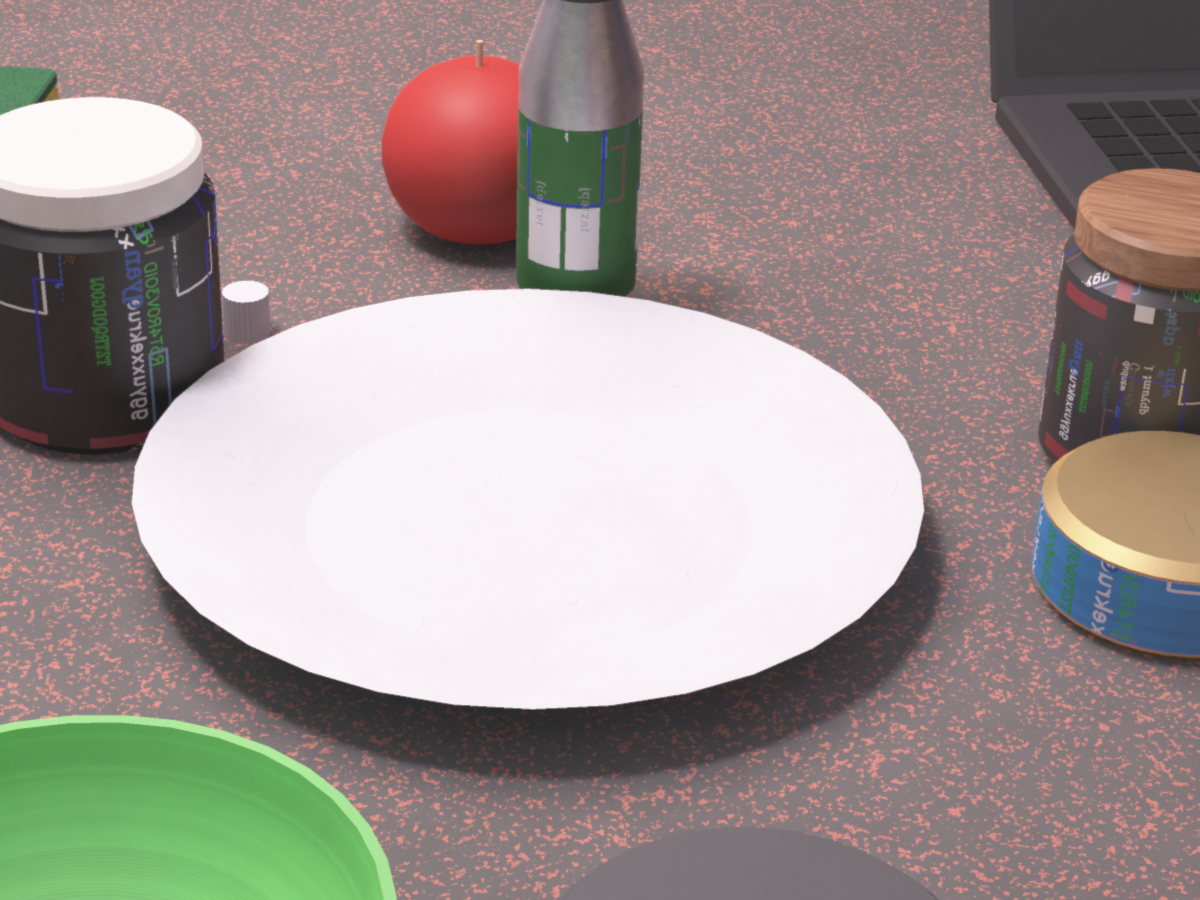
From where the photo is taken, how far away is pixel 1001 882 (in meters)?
0.66

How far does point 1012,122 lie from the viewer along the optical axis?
1.06m

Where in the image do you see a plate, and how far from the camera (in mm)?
[527, 498], 807 mm

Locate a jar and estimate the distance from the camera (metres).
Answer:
(103, 271), 0.789 metres

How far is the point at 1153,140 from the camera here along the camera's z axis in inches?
41.20

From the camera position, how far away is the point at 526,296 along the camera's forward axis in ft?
2.91

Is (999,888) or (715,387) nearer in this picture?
(999,888)

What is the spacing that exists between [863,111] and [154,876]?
58.3 cm

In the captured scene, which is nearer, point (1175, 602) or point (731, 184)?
point (1175, 602)

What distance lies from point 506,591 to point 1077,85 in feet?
1.49

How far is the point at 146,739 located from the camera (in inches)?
24.72

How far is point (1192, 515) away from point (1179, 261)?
82 mm

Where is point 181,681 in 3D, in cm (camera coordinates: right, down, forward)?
(-12.2, 6.8, 72.3)

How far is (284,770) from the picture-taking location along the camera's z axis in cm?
61.5

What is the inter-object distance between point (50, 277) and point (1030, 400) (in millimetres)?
343

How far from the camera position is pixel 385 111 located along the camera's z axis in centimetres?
108.2

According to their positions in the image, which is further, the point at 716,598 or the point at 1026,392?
the point at 1026,392

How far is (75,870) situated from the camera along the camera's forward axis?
2.060 ft

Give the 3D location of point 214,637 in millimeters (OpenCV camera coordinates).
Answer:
(-116, 56, 742)
